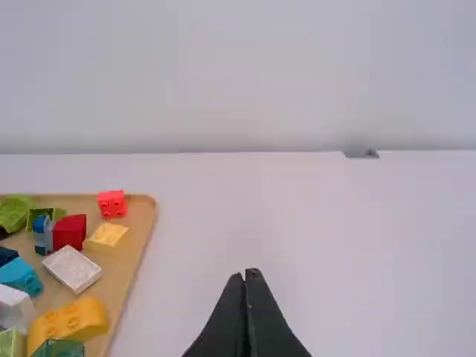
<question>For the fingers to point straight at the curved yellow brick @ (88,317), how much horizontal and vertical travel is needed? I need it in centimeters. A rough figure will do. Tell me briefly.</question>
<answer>14 cm left and 15 cm down, then it's aligned.</answer>
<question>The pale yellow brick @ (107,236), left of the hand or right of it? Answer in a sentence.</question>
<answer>That's left.</answer>
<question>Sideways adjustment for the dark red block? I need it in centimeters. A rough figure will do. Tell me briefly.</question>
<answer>20 cm left or so.</answer>
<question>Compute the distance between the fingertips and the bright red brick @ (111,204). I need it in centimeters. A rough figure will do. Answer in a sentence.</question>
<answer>The bright red brick @ (111,204) is 34 cm away.</answer>
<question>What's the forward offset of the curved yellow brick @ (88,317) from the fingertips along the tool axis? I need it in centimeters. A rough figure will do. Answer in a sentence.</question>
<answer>It's 11 cm.</answer>
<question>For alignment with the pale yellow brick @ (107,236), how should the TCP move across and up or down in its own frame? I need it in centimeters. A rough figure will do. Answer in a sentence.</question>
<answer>The alignment correction needed for the pale yellow brick @ (107,236) in the gripper frame is 16 cm left and 13 cm down.</answer>
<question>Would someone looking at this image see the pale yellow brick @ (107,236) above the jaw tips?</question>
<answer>Yes.</answer>
